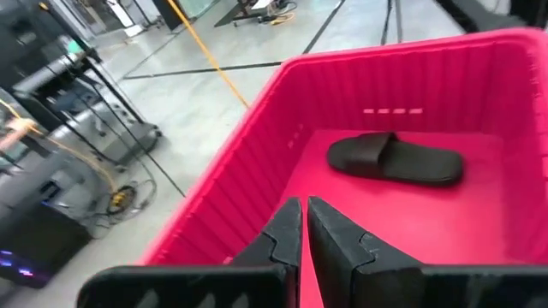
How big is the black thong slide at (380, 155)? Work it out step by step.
Real size: about 25.3 cm
Edge pixels: (328, 149), (463, 165)
Size in the image = sqrt((463 - 328)^2 + (165 - 149)^2) = 136 px
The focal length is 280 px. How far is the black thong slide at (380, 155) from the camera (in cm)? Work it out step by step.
Depth = focal length * real size / size in the image = 280 * 25.3 / 136 = 52.1 cm
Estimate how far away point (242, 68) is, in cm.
322.1
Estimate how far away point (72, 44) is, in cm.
206.1
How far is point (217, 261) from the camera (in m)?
0.46
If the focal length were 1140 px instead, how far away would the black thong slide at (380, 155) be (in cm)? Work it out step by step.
Depth = focal length * real size / size in the image = 1140 * 25.3 / 136 = 212.1 cm
